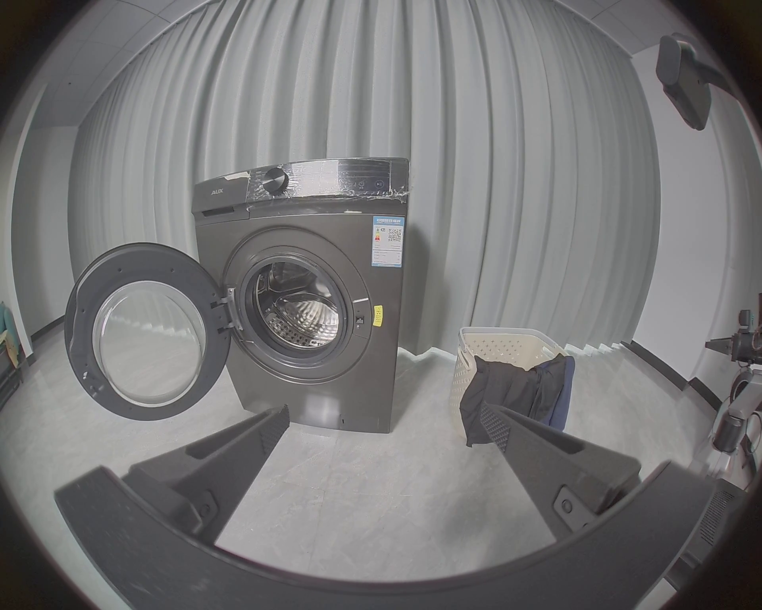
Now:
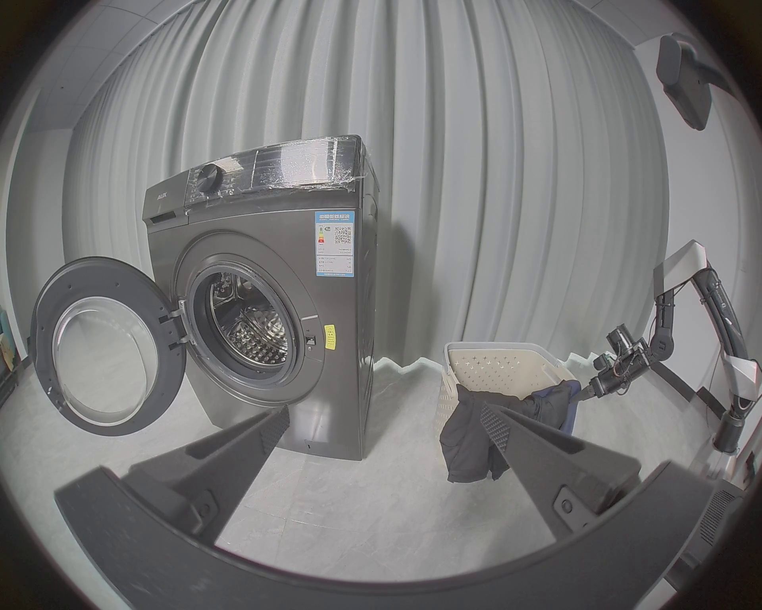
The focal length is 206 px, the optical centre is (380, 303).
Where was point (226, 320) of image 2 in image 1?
[263, 309]
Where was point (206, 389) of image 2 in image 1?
[245, 372]
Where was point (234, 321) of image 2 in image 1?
[267, 311]
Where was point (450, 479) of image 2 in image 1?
[469, 444]
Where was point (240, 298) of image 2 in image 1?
[272, 291]
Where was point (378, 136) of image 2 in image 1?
[398, 146]
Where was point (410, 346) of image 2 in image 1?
[423, 336]
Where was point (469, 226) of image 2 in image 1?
[477, 228]
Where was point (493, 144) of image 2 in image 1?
[498, 156]
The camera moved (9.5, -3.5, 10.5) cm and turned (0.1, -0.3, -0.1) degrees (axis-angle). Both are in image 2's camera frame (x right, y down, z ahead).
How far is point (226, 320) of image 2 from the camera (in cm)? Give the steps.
Match in image 1: (263, 309)
Lens distortion: too large to triangulate
Depth by eye ≈ 60.7 cm
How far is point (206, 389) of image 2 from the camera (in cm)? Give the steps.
Match in image 1: (245, 372)
Lens distortion: too large to triangulate
Depth by eye ≈ 50.6 cm
